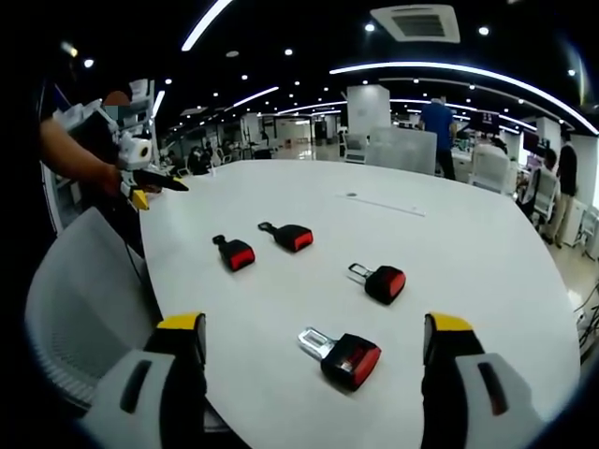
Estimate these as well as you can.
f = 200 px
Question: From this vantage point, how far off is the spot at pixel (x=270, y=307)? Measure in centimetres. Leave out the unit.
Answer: 24.8

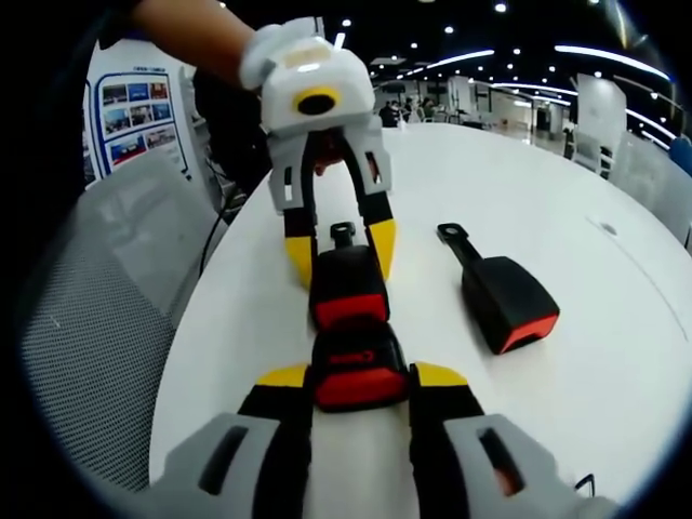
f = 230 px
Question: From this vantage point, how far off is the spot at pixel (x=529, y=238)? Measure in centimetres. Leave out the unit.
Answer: 20.1

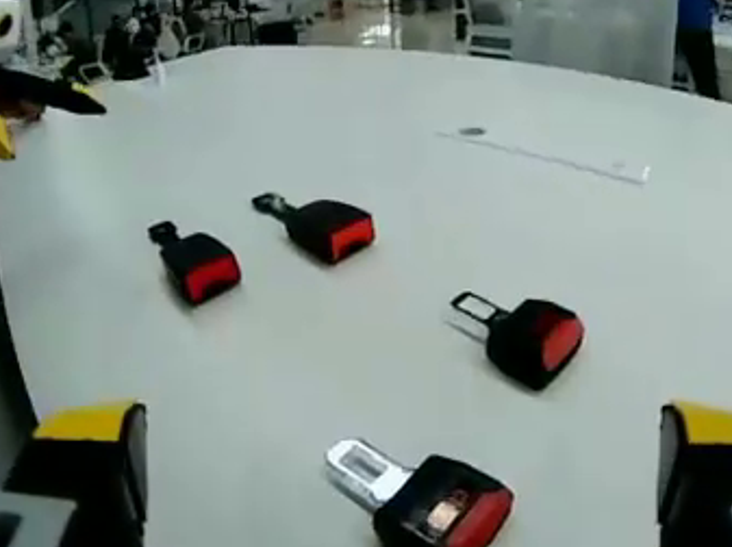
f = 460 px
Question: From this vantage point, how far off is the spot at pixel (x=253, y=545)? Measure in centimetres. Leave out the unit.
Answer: 18.4

